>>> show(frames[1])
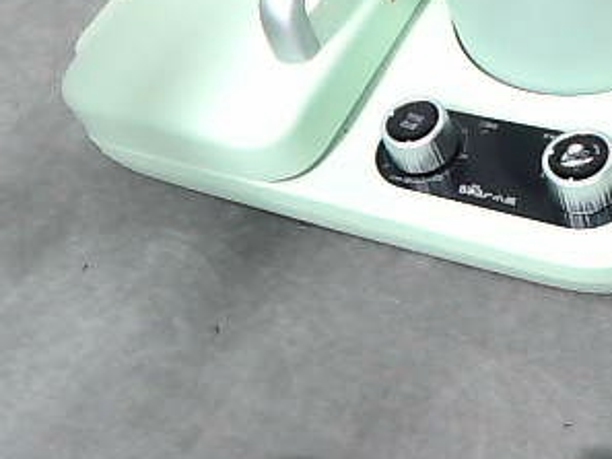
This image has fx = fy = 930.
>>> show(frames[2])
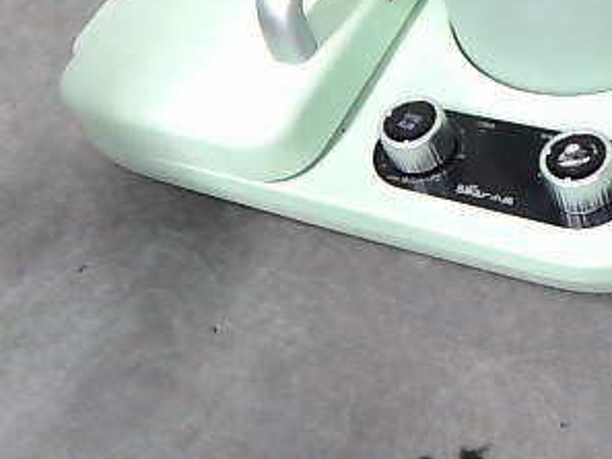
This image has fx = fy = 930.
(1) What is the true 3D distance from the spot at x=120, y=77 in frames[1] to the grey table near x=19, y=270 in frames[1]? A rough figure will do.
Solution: about 15 centimetres
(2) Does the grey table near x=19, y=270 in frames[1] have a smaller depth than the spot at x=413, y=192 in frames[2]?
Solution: no
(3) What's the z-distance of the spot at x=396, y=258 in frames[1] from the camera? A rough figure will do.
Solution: about 49 centimetres
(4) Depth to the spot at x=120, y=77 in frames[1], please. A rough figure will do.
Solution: about 52 centimetres
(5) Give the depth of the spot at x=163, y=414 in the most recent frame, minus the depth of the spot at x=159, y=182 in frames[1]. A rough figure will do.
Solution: -10 centimetres
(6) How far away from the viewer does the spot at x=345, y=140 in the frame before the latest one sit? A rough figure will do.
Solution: about 47 centimetres
